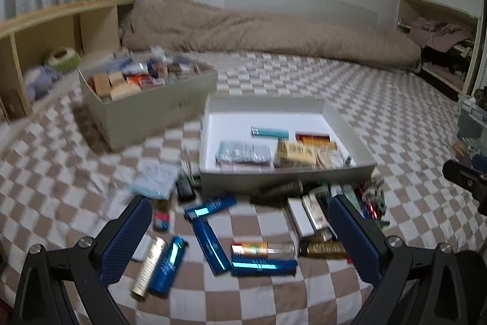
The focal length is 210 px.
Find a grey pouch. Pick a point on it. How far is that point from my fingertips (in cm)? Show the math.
Where the fingertips would meet: at (237, 191), depth ~ 13.1 cm
Grey pouch: at (244, 151), depth ~ 38.6 cm
Ahead = object depth - fingertip depth = 38.6 - 13.1 = 25.5 cm
Right of the fingertips ~ 1.2 cm
Down from the fingertips ~ -0.7 cm
Distance = sqrt(ahead**2 + right**2 + down**2) = sqrt(25.5**2 + 1.2**2 + (-0.7)**2) = 25.5 cm
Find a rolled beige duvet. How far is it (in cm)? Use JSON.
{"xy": [275, 35], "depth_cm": 101.7}
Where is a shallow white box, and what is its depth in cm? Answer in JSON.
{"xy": [287, 107], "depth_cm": 54.1}
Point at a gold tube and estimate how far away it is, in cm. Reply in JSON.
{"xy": [148, 269], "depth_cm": 19.0}
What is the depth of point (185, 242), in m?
0.23
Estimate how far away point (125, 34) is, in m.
0.90
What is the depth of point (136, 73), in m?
0.48
